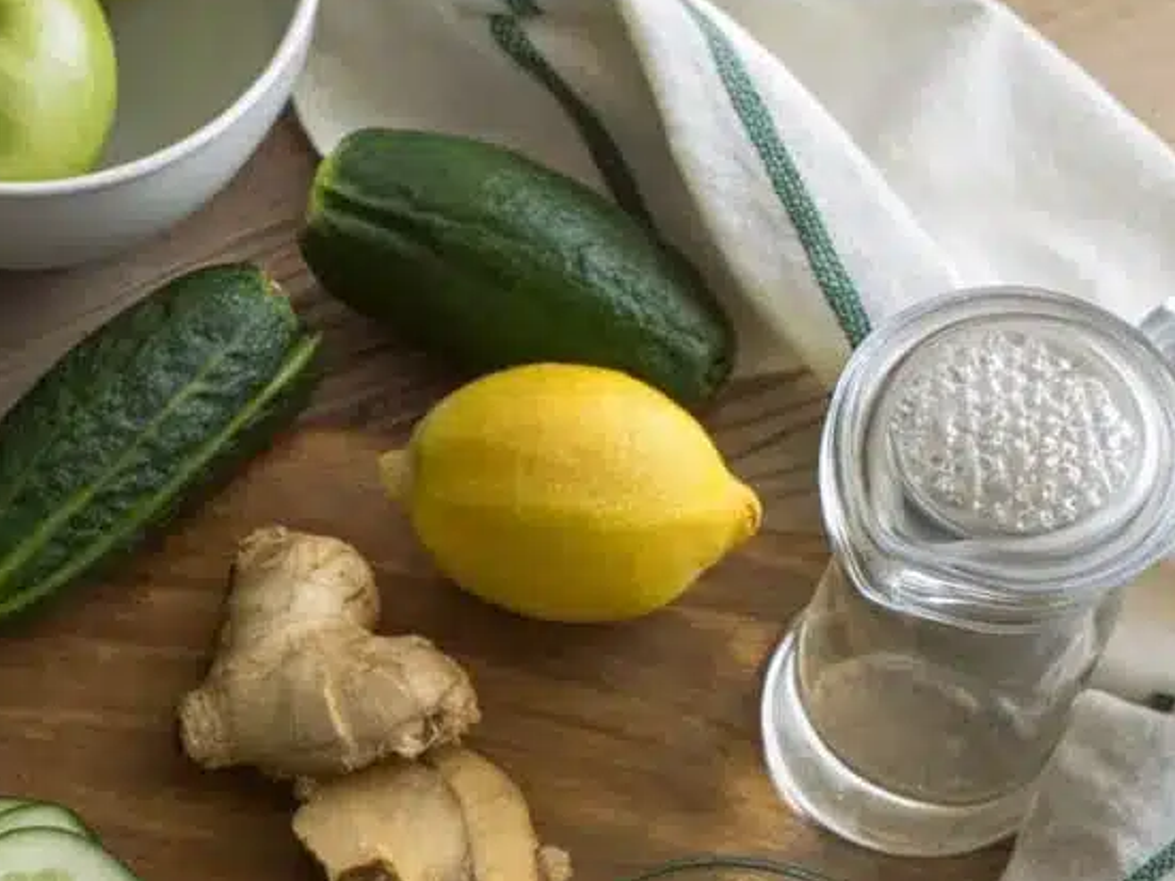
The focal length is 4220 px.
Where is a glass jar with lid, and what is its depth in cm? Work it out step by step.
Pixel: (979, 553)
Opposite edges: (841, 835), (1097, 308)
Apparent size = sqrt((1097 - 841)^2 + (835 - 308)^2) = 586 px
Real size: about 13.2 cm
Depth = focal length * real size / apparent size = 4220 * 13.2 / 586 = 95.1 cm
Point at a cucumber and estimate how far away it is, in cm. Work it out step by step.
Pixel: (508, 263)
Opposite edges: (314, 190), (728, 348)
Apparent size = sqrt((728 - 314)^2 + (348 - 190)^2) = 443 px
Real size: about 11.0 cm
Depth = focal length * real size / apparent size = 4220 * 11.0 / 443 = 104.8 cm
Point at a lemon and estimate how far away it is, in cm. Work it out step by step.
Pixel: (570, 493)
Opposite edges: (382, 468), (755, 521)
Apparent size = sqrt((755 - 382)^2 + (521 - 468)^2) = 377 px
Real size: about 9.0 cm
Depth = focal length * real size / apparent size = 4220 * 9.0 / 377 = 100.7 cm
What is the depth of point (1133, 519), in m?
0.927
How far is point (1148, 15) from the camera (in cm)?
113.6
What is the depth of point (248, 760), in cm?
102.6
